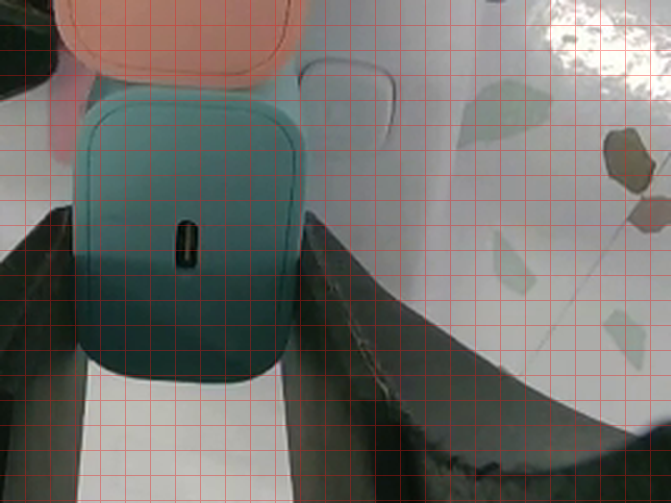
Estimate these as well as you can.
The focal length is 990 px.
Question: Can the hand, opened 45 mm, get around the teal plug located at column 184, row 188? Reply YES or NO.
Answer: YES

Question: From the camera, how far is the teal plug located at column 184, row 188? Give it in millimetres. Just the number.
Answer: 116

